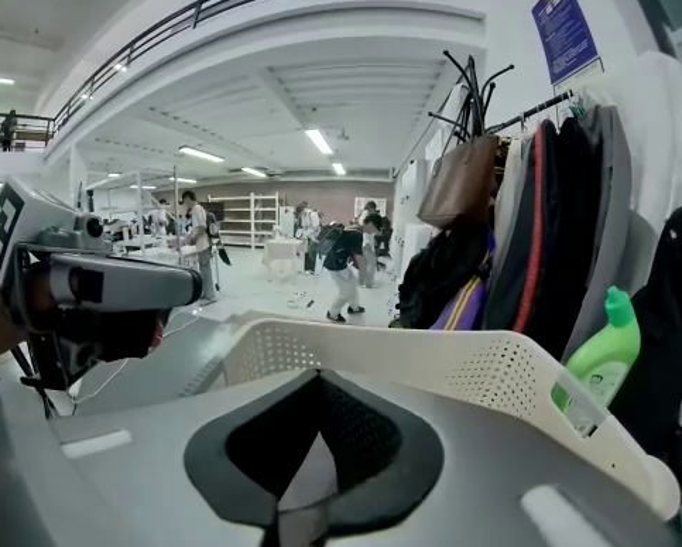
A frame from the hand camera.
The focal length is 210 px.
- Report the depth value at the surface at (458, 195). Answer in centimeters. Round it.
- approximately 59 cm
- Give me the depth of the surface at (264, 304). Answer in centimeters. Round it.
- approximately 280 cm
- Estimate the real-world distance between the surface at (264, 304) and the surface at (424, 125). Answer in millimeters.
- approximately 3458 mm
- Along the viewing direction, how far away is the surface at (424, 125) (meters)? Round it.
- approximately 2.68 m
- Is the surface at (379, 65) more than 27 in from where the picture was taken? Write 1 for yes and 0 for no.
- 1
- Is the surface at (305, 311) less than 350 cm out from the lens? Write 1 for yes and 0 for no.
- 1
